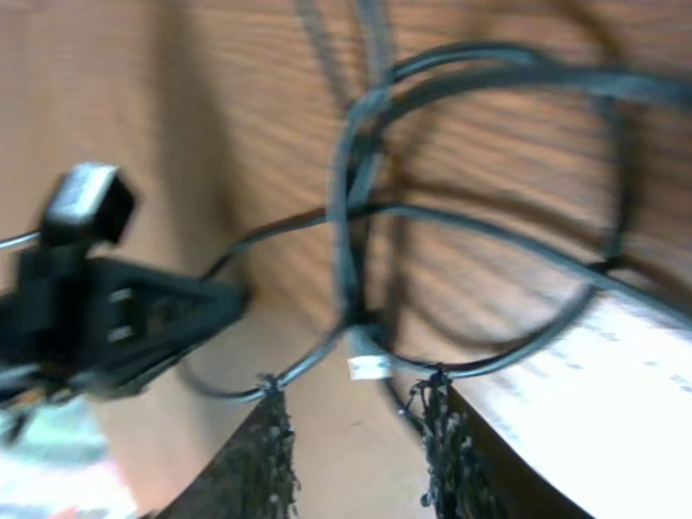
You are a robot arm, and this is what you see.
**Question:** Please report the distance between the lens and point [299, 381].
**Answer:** 24.6 cm

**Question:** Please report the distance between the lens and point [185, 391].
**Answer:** 38.3 cm

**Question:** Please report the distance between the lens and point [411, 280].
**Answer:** 17.4 cm

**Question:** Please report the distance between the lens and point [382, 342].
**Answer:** 19.1 cm

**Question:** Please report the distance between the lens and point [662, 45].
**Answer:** 10.4 cm

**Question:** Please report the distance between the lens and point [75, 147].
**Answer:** 53.1 cm

